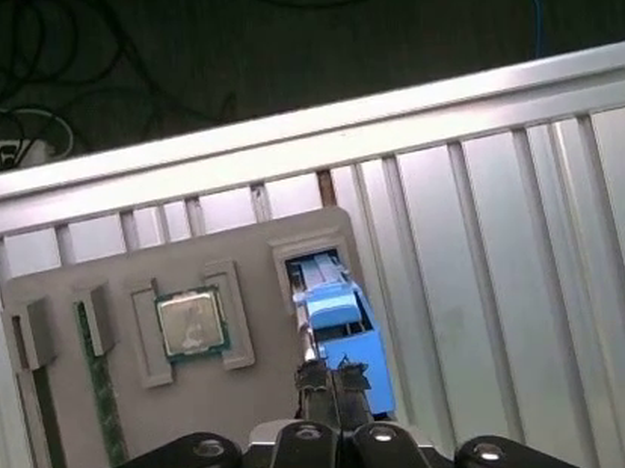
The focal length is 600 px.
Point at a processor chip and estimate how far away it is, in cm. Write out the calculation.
Location: (192, 325)
Edge pixels: (185, 291), (198, 353)
Apparent size = sqrt((198 - 185)^2 + (353 - 291)^2) = 63 px
Actual size: about 3.5 cm
Distance from the camera = focal length * actual size / apparent size = 600 * 3.5 / 63 = 33.3 cm
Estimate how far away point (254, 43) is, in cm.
116.4
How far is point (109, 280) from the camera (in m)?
0.339
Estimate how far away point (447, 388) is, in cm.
34.4
